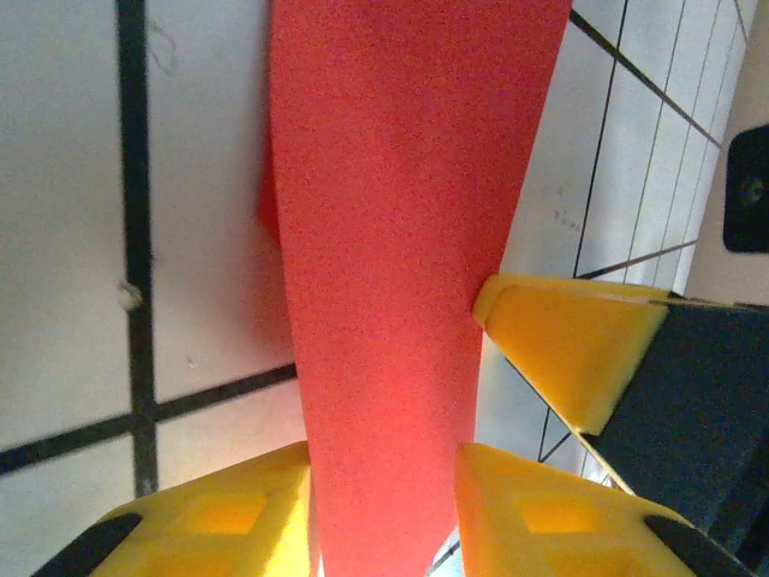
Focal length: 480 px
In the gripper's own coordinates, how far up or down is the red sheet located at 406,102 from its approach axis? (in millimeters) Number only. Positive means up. 63
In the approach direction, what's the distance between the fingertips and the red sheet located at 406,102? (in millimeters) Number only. 44
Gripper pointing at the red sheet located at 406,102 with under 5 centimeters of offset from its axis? no
